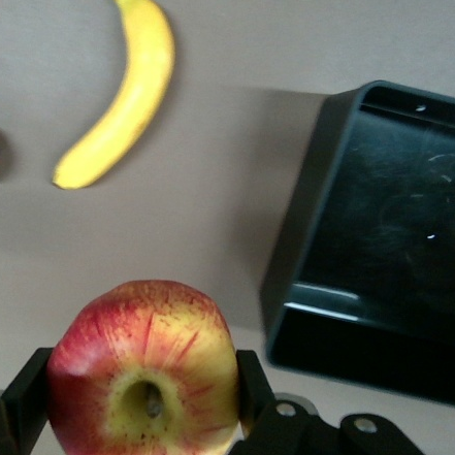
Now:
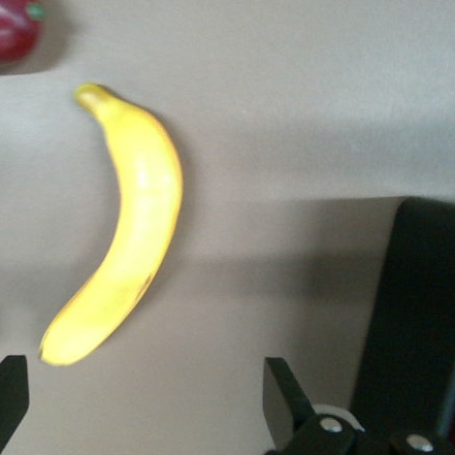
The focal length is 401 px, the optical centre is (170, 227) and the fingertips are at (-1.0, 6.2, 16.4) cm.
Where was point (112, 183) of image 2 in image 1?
[121, 57]
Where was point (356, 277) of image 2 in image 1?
[286, 152]
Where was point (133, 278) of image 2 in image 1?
[130, 125]
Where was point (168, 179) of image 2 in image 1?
[163, 56]
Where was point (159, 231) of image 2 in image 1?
[152, 94]
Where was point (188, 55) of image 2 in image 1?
out of view
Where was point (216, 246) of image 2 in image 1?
[190, 114]
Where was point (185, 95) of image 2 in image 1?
out of view
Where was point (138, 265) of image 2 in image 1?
[134, 116]
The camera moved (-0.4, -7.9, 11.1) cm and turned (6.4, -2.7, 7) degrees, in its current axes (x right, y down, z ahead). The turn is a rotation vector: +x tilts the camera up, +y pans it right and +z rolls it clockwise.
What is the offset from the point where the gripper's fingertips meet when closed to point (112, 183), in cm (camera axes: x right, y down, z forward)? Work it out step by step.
In image 1: (121, 57)
Lens distortion: small
Corrected for the turn = (121, 57) rotated by (-6.4, 2.7, -7) degrees = (125, 114)
Parallax in y = 114 - 183 = -69 px
Pixels from centre = 114 - 227 = -113 px
Depth = (focal length · move down - pixels from centre · move ahead) / parallax = (401 · (-7.9) - (-113) · 11.1) / (-69) = (-3167.9 - (-1254.3)) / (-69) = -1913.6 / (-69) = 27.7 cm
Right of the camera = (x - centre x) · depth / focal length = (112 - 170) · 27.7 / 401 = -4.0 cm
Down from the camera = (y - centre y) · depth / focal length = (183 - 227) · 27.7 / 401 = -3.0 cm
From the fingertips = (right, down, depth) - fingertips = (-4.0, -3.0, 27.7) - (-1.0, 6.2, 16.4) = (-3.0, -9.2, 11.3) cm
Between the fingers? no
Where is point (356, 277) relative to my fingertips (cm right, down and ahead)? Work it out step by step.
In image 1: (286, 152)
Lens distortion: small
Corrected for the turn = (286, 152) rotated by (-6.4, 2.7, -7) degrees = (297, 182)
Parallax in y = 182 - 277 = -95 px
Pixels from centre = 182 - 227 = -45 px
Depth = (focal length · move down - pixels from centre · move ahead) / parallax = (401 · (-7.9) - (-45) · 11.1) / (-95) = (-3167.9 - (-499.5)) / (-95) = -2668.4 / (-95) = 28.1 cm
Right of the camera = (x - centre x) · depth / focal length = (356 - 170) · 28.1 / 401 = 13.0 cm
Down from the camera = (y - centre y) · depth / focal length = (277 - 227) · 28.1 / 401 = 3.5 cm
From the fingertips = (right, down, depth) - fingertips = (13.0, 3.5, 28.1) - (-1.0, 6.2, 16.4) = (14.0, -2.7, 11.7) cm
Between the fingers? no
